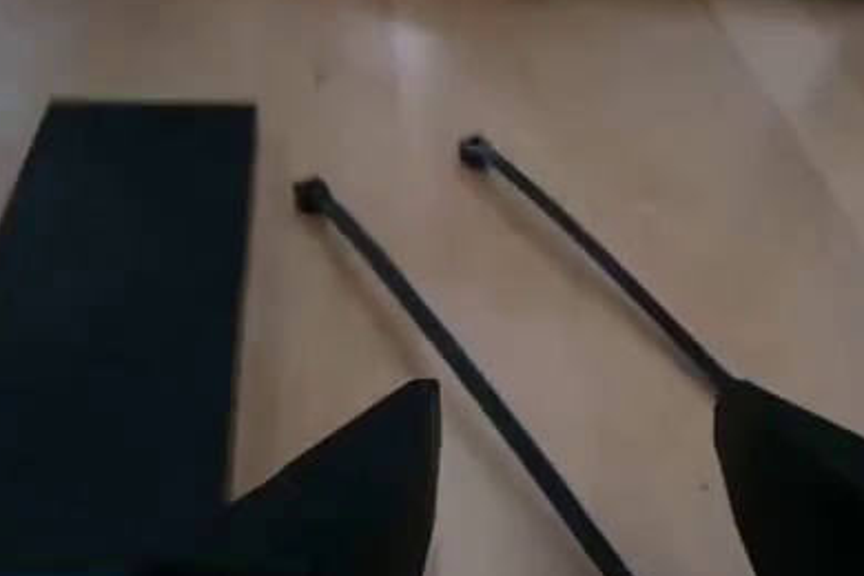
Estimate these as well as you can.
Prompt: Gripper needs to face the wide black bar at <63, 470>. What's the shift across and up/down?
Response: Left 87 millimeters / down 15 millimeters

